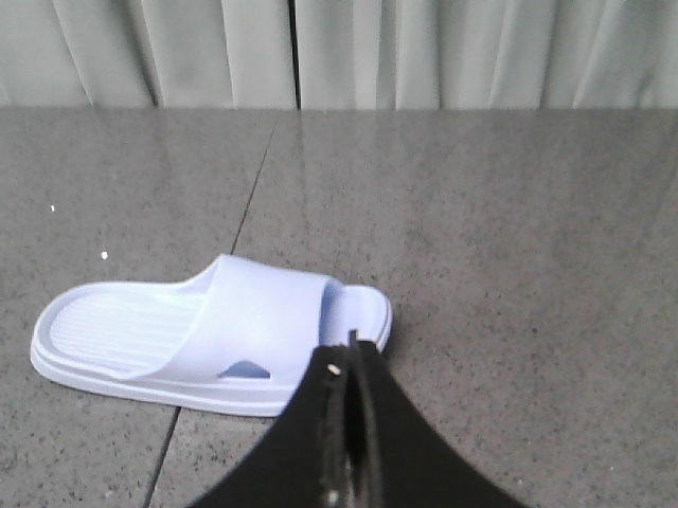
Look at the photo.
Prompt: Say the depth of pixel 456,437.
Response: 31.1 centimetres

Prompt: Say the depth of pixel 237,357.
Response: 31.2 centimetres

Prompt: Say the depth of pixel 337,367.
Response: 10.0 centimetres

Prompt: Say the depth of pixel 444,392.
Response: 33.7 centimetres

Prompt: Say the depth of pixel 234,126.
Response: 67.0 centimetres

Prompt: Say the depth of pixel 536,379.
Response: 34.3 centimetres

